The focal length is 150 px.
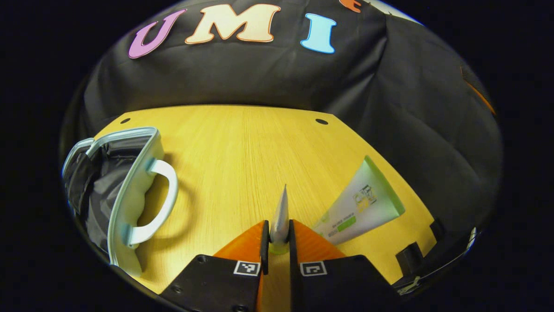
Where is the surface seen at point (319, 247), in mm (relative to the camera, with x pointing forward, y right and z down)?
(84, 30, 74)

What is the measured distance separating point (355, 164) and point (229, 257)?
368 mm

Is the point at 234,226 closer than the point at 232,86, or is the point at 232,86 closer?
the point at 234,226

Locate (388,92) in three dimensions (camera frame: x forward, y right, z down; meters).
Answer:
(0.507, 0.536, -0.360)

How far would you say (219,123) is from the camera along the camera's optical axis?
42.0cm

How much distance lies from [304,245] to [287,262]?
9.2 centimetres

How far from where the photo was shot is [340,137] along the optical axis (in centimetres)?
47.5

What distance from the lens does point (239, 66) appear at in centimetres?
46.6

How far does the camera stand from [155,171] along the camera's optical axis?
0.557 feet

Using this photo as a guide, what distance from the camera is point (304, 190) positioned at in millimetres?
252

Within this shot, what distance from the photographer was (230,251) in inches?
3.09

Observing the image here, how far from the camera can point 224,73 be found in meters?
0.476

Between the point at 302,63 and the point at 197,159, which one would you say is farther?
the point at 302,63

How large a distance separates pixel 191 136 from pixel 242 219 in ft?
0.929

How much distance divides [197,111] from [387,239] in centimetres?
69.6

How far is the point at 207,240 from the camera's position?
0.148 meters

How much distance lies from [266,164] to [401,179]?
397 mm

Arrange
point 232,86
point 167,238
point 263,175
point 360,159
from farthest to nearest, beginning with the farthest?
point 232,86 → point 360,159 → point 263,175 → point 167,238

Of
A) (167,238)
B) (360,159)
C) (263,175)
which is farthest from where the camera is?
(360,159)

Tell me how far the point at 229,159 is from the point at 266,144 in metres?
0.107

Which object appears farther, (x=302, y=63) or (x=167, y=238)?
(x=302, y=63)

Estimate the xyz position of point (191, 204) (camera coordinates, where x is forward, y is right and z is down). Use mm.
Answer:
(189, -130, 81)

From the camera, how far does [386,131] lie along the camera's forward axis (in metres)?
0.576
